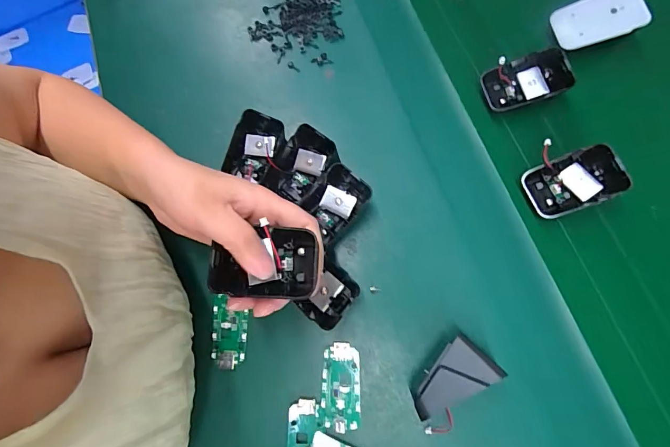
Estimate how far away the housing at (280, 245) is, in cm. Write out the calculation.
Endpoints: (210, 258), (323, 265)
Actual size ≈ 7.2 cm
Size in the image = sqrt((323 - 210)^2 + (265 - 258)^2) = 113 px
Focal length ≈ 400 px
Depth = focal length * actual size / size in the image = 400 * 7.2 / 113 = 25.5 cm
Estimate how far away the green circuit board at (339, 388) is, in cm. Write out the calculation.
Endpoints: (340, 342), (339, 435)
Actual size ≈ 7.5 cm
Size in the image = sqrt((340 - 339)^2 + (435 - 342)^2) = 93 px
Depth = focal length * actual size / size in the image = 400 * 7.5 / 93 = 32.3 cm
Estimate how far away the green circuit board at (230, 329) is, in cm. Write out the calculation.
Endpoints: (225, 297), (223, 370)
Actual size ≈ 6.4 cm
Size in the image = sqrt((225 - 223)^2 + (370 - 297)^2) = 73 px
Depth = focal length * actual size / size in the image = 400 * 6.4 / 73 = 35.1 cm
